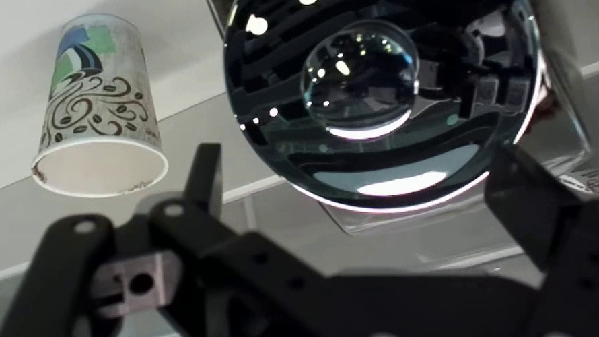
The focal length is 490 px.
The lid has a depth from the camera of 191 mm.
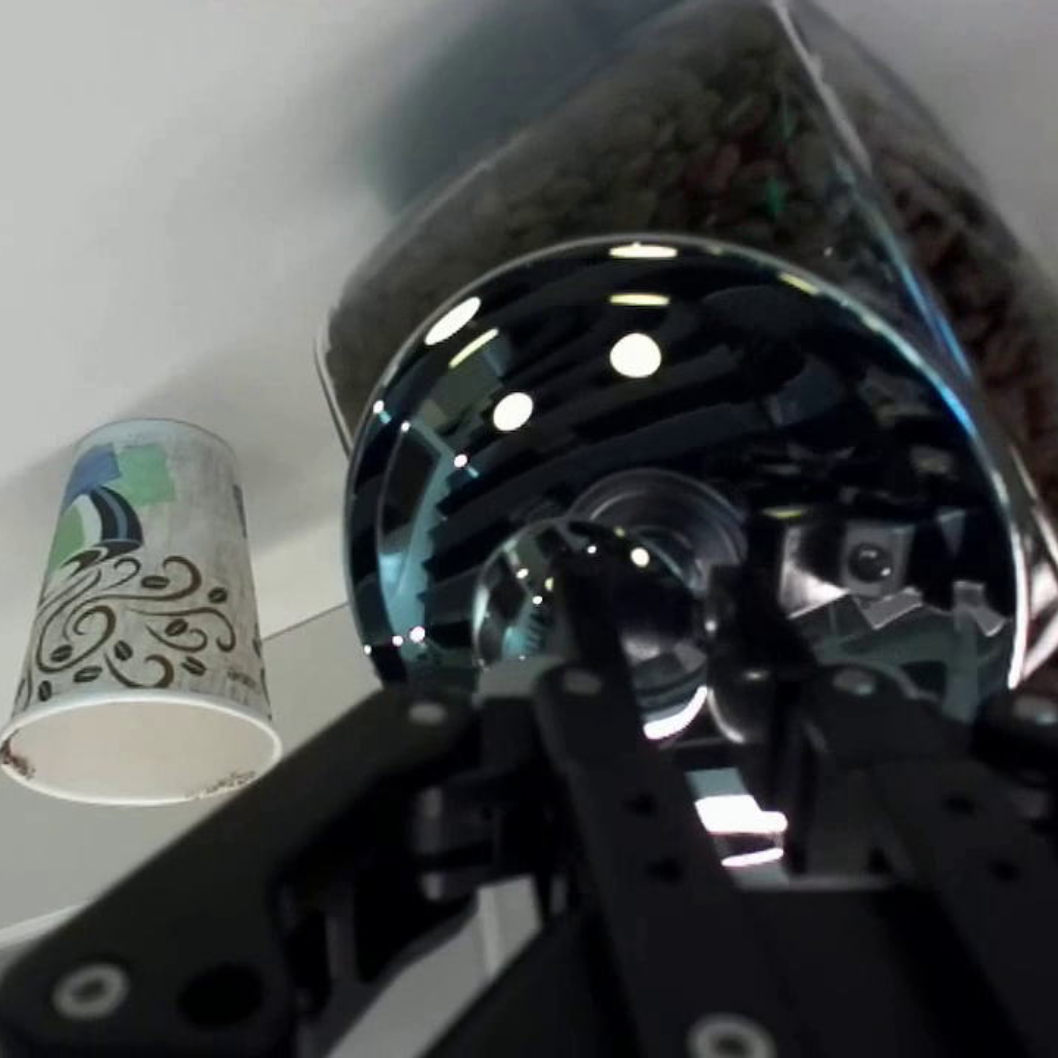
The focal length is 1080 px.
The paper cup has a depth from the camera of 369 mm.
